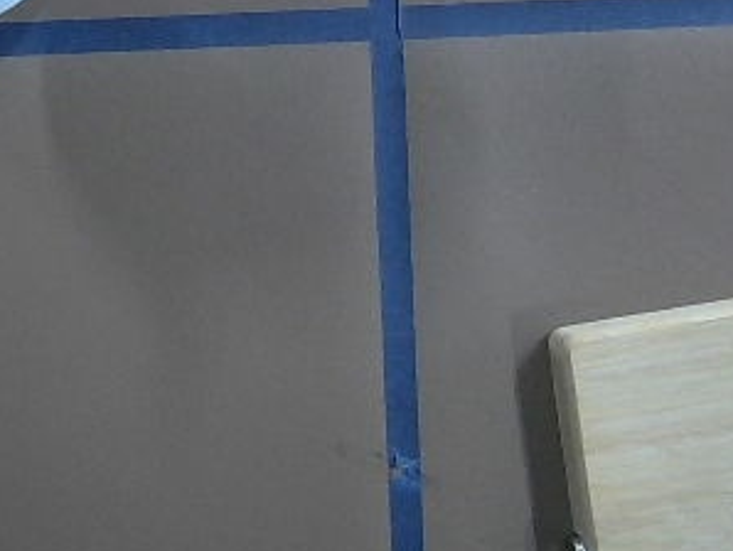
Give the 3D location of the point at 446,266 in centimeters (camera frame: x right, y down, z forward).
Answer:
(2.4, -0.3, 34.7)

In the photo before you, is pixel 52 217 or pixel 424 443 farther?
pixel 424 443

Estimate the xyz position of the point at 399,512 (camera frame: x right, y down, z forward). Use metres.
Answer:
(0.010, 0.071, 0.350)

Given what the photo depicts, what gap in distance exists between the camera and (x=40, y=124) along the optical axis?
32.6cm

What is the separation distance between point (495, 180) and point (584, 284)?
0.04 m

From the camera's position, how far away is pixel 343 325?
34.4cm

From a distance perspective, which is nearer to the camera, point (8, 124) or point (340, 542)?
point (8, 124)

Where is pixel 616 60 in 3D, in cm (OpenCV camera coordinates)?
(7.4, -6.5, 35.0)

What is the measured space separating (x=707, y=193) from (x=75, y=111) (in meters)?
0.19

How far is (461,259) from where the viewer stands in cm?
34.7

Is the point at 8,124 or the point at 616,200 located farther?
the point at 616,200

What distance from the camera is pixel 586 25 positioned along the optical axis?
34.8 centimetres

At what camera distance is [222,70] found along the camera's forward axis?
33.3cm

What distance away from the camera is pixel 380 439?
0.35 metres

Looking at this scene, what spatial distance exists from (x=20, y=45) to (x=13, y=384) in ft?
0.33

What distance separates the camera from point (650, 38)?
35.1 cm

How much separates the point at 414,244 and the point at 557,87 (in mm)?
64

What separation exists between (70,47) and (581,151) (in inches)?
6.12

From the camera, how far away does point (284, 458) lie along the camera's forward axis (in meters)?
0.34

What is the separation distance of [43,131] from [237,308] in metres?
0.08

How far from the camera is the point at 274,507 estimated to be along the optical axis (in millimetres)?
345
